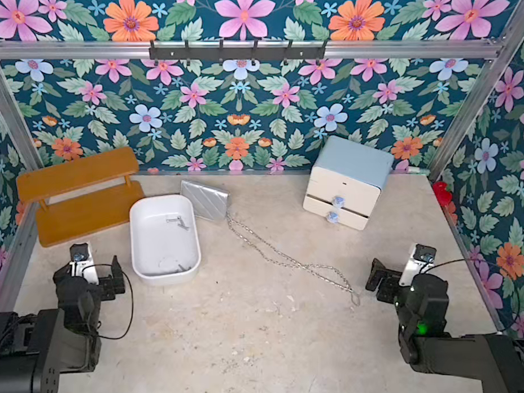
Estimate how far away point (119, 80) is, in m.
1.03
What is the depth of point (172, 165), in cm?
124.2
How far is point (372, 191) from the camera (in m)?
0.98
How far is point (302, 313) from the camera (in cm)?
95.3
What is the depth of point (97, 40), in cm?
95.3
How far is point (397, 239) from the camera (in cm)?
109.0
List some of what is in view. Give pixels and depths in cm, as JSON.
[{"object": "white plastic storage tray", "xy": [163, 229], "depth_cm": 110.1}, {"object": "small white drawer cabinet", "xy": [346, 179], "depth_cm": 99.5}, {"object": "orange wooden two-tier shelf", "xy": [88, 193], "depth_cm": 117.1}]
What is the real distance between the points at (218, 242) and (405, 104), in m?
0.61
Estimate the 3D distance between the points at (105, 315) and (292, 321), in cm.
42.9
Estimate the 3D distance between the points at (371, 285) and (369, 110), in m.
0.49
